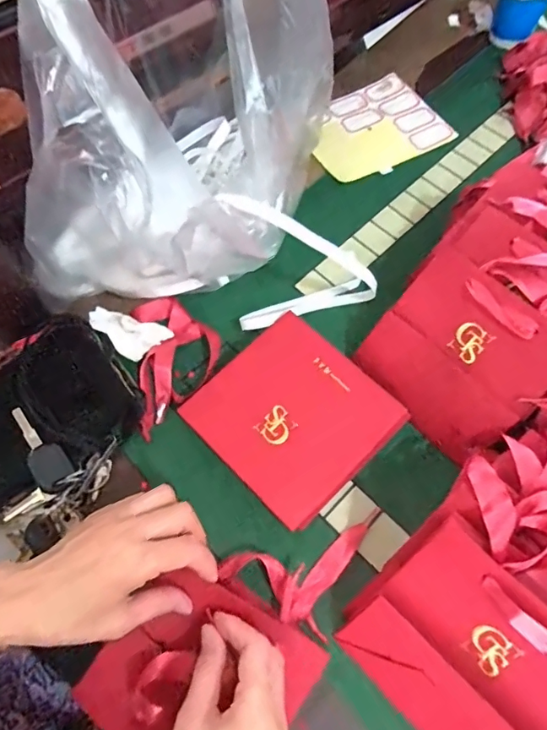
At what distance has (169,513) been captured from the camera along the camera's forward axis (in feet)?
1.10

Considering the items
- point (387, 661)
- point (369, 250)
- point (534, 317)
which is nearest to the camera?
point (387, 661)

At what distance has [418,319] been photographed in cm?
42.8

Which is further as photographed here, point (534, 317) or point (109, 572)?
point (534, 317)

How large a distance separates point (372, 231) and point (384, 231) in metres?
0.01

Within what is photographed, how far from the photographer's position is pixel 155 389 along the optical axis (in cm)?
44.7

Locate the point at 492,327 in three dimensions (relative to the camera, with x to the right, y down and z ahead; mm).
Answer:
(181, -31, 402)

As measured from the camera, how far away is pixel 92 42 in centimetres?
25.5

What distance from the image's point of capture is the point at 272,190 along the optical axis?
1.243 ft

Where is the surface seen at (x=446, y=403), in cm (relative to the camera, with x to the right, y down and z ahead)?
(14.9, 3.3, 42.1)

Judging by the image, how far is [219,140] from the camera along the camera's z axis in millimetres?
451

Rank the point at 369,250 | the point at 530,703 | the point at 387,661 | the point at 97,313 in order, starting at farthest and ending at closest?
the point at 369,250, the point at 97,313, the point at 387,661, the point at 530,703

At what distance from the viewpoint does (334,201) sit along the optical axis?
0.55 metres

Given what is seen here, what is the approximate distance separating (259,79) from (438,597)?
365 millimetres

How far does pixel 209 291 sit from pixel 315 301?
0.11m

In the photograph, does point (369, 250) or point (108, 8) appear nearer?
point (108, 8)

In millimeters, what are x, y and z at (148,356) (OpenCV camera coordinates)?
(-117, -8, 456)

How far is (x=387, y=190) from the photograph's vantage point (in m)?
0.56

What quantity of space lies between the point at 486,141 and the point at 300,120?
1.173ft

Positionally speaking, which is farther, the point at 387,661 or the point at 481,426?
the point at 481,426

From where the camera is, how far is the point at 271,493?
399 millimetres

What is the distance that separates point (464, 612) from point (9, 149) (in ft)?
1.47

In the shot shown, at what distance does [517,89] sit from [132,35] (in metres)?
0.48
